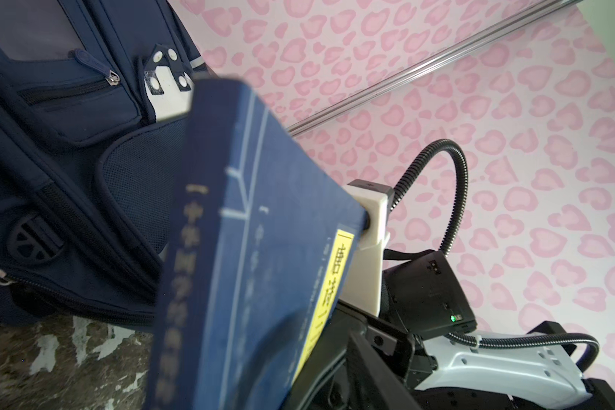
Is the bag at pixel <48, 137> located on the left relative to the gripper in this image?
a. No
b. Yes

b

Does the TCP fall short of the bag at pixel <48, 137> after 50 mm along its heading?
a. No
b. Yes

b

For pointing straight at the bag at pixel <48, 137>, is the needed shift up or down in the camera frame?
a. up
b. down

a

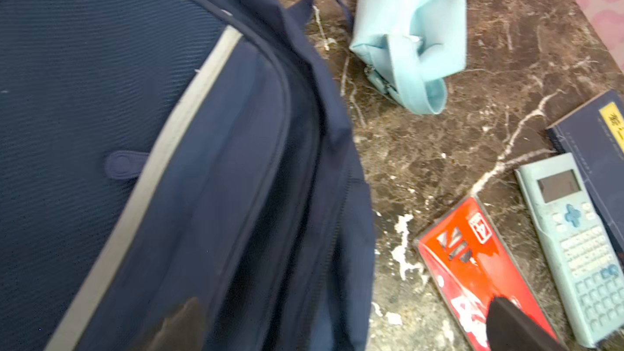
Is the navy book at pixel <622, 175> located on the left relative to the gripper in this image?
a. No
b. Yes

a

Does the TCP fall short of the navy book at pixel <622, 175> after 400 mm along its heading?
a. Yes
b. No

b

